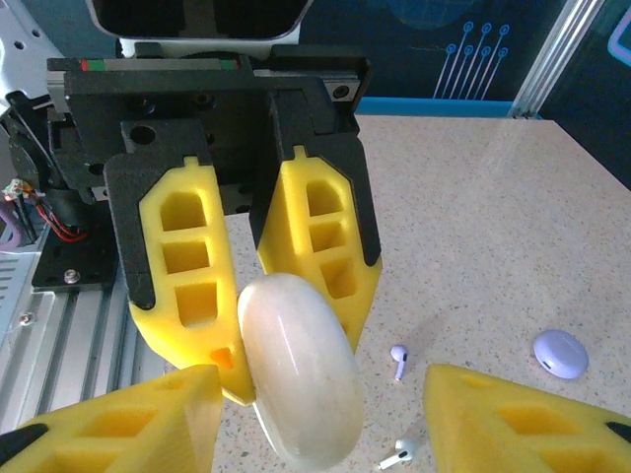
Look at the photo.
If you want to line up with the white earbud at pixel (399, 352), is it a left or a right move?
Right
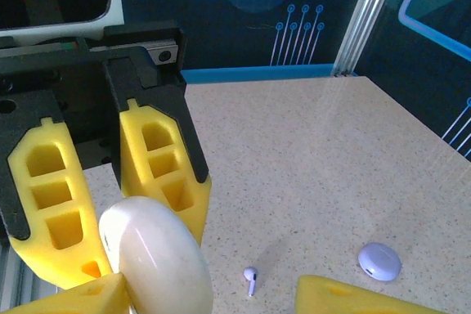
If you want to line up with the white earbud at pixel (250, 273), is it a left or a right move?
Right
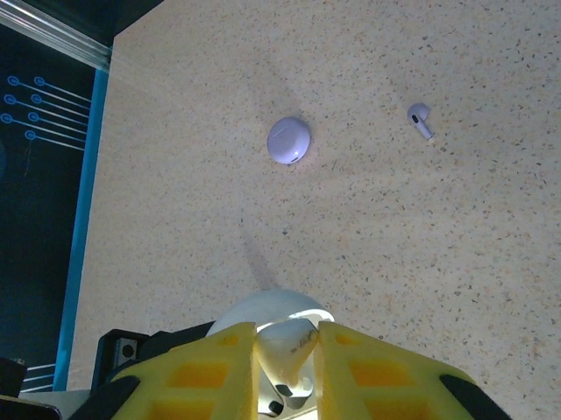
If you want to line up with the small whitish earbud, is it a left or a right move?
Right
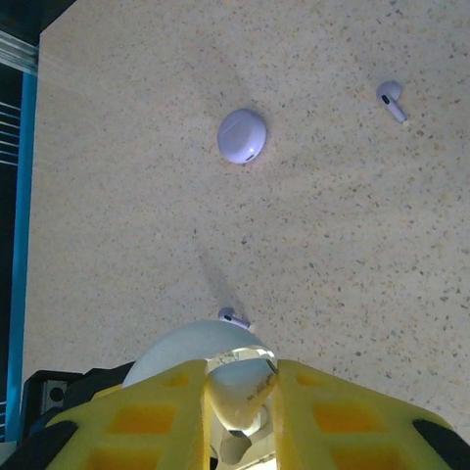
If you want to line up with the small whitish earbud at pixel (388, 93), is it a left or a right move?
Right
